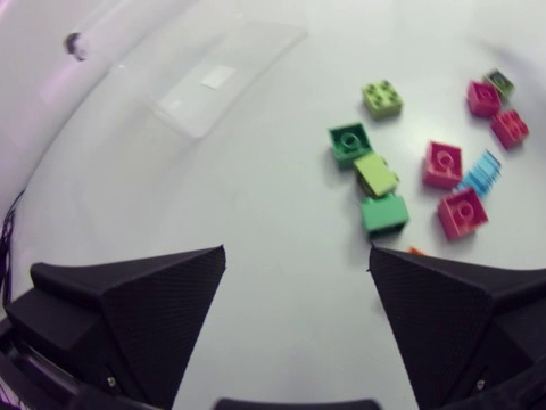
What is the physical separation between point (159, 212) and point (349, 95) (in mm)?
241

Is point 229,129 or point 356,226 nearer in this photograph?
point 356,226

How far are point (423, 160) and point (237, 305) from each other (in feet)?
0.673

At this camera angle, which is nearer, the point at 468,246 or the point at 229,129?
the point at 468,246

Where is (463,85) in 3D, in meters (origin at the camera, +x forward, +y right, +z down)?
(0.209, 0.213, -0.132)

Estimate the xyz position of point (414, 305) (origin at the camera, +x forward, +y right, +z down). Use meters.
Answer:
(0.067, 0.043, 0.032)

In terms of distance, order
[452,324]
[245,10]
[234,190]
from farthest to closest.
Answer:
[245,10] > [234,190] > [452,324]

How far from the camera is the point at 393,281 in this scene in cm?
8.2

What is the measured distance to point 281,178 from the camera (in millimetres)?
234

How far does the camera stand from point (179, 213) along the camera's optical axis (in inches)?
10.06

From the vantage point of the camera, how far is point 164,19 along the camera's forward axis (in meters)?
0.274

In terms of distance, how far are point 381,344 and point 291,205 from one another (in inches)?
5.38

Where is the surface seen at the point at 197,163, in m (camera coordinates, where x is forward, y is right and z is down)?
(0.272, -0.083, -0.044)

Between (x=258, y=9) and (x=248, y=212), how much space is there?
39.0cm

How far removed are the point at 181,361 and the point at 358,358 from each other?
14.3cm

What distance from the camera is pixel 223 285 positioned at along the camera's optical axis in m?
0.214

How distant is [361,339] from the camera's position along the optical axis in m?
0.166

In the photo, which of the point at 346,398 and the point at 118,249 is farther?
the point at 118,249

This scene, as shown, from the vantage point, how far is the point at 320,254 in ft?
0.654

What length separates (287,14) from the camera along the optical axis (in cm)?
34.3

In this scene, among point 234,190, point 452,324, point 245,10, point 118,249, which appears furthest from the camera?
point 245,10

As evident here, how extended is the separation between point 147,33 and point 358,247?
0.371 metres

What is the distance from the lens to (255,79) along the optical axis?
29.6 cm
